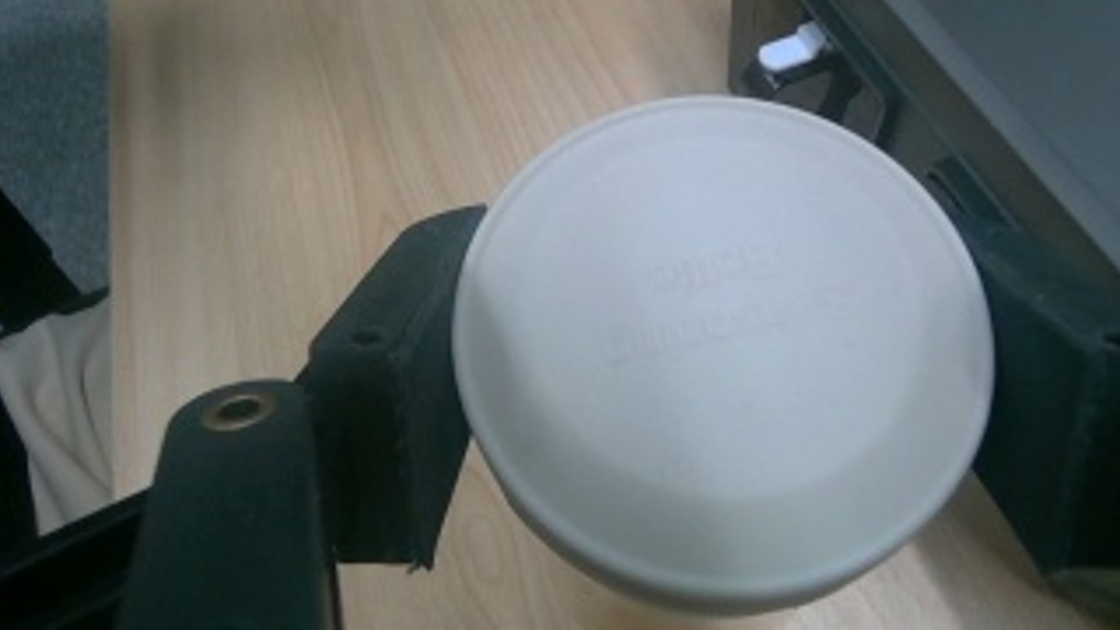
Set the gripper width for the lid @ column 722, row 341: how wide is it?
Probably around 6.0 centimeters.
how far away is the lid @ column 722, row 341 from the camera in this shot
About 8.6 centimeters from the camera.
